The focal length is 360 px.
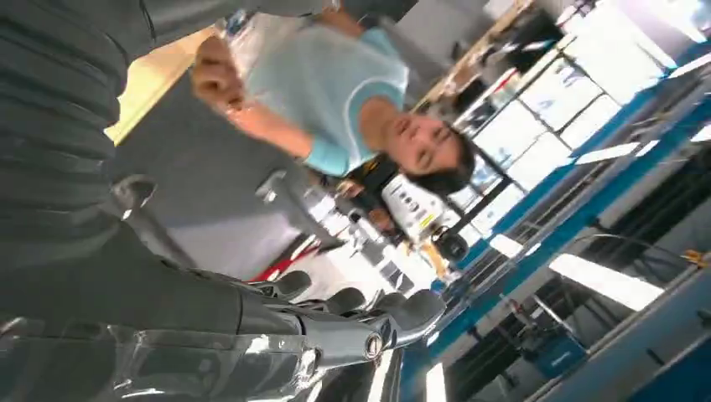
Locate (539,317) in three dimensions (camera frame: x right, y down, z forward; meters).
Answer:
(0.989, 0.617, 1.945)

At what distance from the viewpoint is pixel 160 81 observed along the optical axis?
597mm

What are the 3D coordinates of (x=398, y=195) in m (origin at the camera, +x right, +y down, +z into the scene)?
(0.234, -0.045, 2.002)

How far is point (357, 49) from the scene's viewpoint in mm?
957

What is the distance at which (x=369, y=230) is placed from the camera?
2126 millimetres

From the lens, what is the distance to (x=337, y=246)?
3355 mm

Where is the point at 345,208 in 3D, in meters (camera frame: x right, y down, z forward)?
(-0.066, 0.031, 2.143)

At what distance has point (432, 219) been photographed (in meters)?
1.986

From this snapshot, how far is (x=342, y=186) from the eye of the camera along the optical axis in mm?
2156

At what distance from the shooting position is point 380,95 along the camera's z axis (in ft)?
3.224

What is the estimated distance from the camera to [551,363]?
1873mm

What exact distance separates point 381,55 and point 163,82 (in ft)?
1.862

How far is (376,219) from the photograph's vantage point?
6.913ft
